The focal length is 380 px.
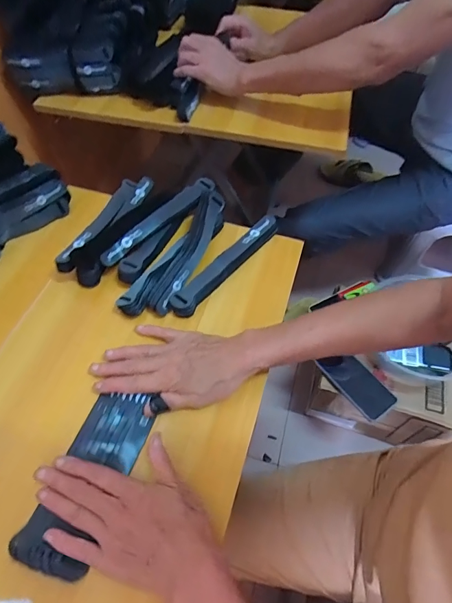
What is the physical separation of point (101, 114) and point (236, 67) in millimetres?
264

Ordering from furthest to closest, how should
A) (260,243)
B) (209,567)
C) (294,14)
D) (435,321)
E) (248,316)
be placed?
(294,14), (248,316), (260,243), (435,321), (209,567)

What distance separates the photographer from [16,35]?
2.118 ft

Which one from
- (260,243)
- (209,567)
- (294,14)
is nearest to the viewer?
(209,567)

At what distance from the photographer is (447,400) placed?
0.72 m

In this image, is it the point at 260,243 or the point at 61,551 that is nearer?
the point at 61,551

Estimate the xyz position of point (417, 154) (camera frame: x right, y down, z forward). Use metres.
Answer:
(0.468, -0.361, 0.931)

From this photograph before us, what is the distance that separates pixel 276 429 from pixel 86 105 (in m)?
0.79

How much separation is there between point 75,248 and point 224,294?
1.012ft

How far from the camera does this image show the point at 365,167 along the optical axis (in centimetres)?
131.8

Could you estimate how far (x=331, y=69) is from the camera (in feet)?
1.98

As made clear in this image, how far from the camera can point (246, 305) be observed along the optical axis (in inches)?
28.54

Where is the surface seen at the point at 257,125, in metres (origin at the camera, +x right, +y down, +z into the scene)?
(0.060, -0.332, 0.716)

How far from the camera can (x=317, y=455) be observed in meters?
0.87

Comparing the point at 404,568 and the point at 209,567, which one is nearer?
the point at 209,567

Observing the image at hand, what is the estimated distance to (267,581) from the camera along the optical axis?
1.503 feet

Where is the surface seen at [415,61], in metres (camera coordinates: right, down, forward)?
(0.306, -0.388, 0.615)

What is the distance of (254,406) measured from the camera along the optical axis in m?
0.41

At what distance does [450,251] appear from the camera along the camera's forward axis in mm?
1205

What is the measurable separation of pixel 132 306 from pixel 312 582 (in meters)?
0.38

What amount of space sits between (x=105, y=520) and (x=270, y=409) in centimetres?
62.0

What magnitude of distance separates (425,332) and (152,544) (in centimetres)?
30.7

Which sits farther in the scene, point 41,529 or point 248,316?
point 248,316
